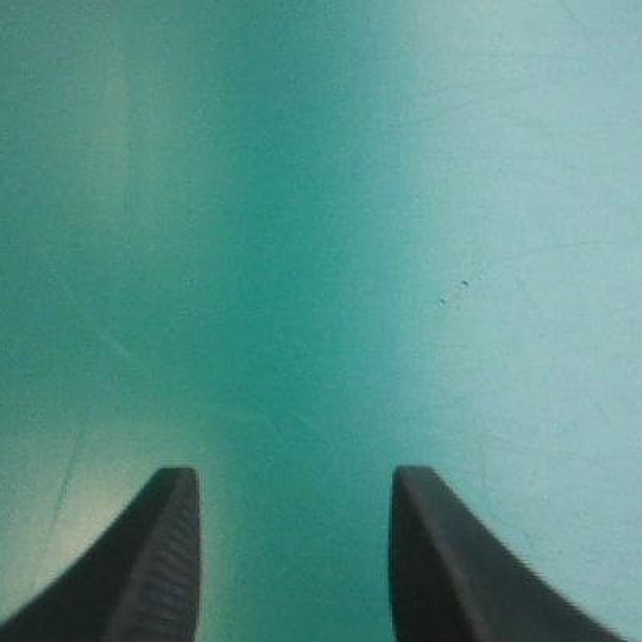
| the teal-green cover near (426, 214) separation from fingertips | 0.275 metres |
